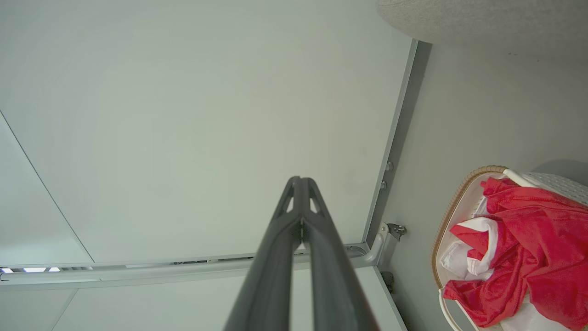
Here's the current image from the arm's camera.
the depth at the clothing at <528, 257>?

310 mm.

The clothing at <528, 257> to pixel <396, 315>, how far?

589 mm.

Relative to the camera, is pixel <66, 196> nearer than pixel <479, 104>?

No.

Pixel <115, 220> vs pixel <492, 205>, which is nearer the lens?

Pixel <492, 205>.

Give the depth of pixel <396, 315> relative to the camera.

777 mm.

How far back from the lens is pixel <299, 82>?

660 mm.

